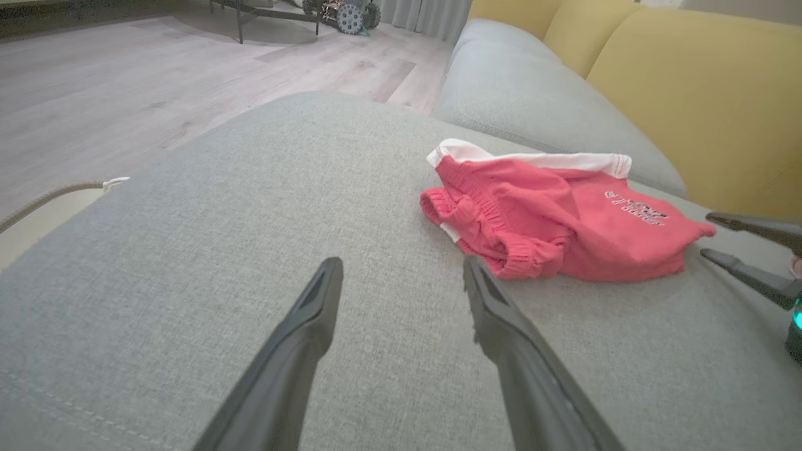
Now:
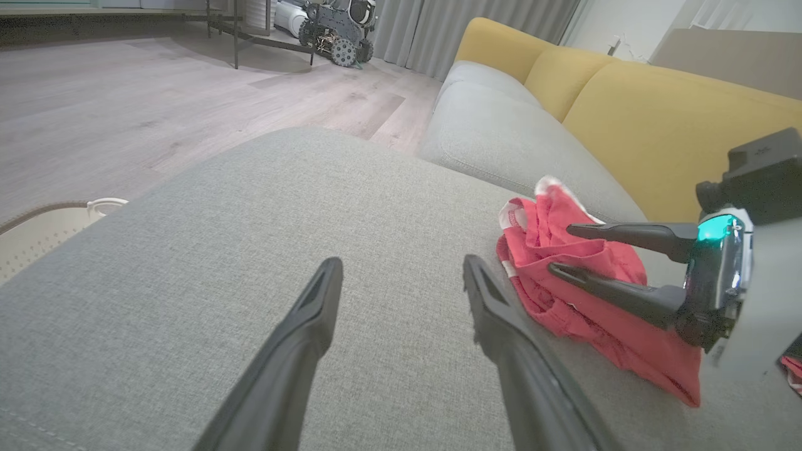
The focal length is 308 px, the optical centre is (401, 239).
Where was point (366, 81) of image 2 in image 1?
[375, 48]
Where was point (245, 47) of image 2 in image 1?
[248, 20]
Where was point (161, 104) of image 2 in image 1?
[169, 84]
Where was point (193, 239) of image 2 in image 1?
[201, 205]
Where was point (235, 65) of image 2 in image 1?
[240, 40]
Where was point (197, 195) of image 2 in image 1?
[204, 162]
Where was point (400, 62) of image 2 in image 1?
[409, 26]
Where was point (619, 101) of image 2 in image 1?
[649, 50]
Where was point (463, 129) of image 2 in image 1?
[480, 88]
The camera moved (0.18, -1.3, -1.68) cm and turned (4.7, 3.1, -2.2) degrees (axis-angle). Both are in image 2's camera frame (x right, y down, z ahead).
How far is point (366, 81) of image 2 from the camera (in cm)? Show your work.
Match in image 1: (375, 48)
Lens distortion: small
With the camera's turn undone = (375, 48) rotated by (-4.7, -3.1, 2.2) degrees = (366, 79)
Parallax in y = 79 - 81 = -2 px, too small to triangulate
Depth by eye ≈ 234.7 cm
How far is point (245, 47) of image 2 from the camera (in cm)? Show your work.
Match in image 1: (248, 20)
Lens distortion: too large to triangulate
Depth by eye ≈ 211.2 cm
